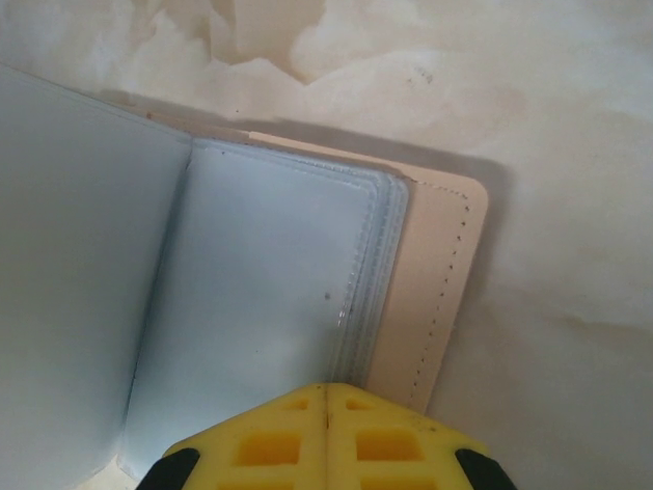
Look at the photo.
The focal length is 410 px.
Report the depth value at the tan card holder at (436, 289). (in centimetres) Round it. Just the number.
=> 9
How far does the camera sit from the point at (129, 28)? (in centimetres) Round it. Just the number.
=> 13
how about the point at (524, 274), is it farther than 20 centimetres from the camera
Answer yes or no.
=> No.
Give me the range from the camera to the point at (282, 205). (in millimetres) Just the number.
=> 92
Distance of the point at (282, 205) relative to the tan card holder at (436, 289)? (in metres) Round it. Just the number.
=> 0.04
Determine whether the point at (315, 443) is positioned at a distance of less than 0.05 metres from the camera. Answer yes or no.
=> No.
